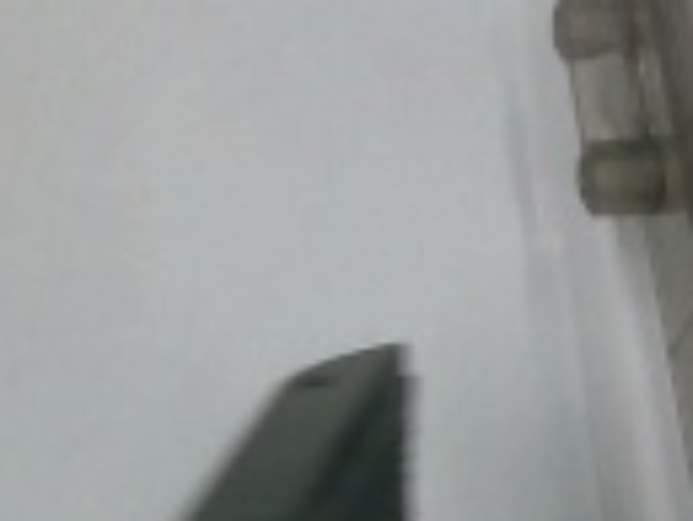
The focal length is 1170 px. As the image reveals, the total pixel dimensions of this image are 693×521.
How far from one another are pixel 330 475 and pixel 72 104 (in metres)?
0.13

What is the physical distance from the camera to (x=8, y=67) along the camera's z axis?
0.655 feet

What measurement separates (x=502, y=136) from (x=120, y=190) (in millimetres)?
59

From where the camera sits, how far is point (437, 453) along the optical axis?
167mm

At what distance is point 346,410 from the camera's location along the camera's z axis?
9.2 cm

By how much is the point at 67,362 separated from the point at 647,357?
84mm

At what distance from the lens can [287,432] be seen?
0.292 feet

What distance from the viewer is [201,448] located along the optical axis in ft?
0.56

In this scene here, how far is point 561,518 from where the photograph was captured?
16.1 cm

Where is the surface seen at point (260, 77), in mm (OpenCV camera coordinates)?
(-12, -29, 195)

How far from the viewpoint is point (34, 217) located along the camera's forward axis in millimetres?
188

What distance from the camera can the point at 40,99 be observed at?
19.7 centimetres

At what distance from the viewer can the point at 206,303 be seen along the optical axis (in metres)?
0.18

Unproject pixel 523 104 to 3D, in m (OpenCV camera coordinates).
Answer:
(0.029, -0.025, 0.189)

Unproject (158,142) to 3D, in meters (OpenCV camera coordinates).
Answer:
(-0.028, -0.018, 0.192)
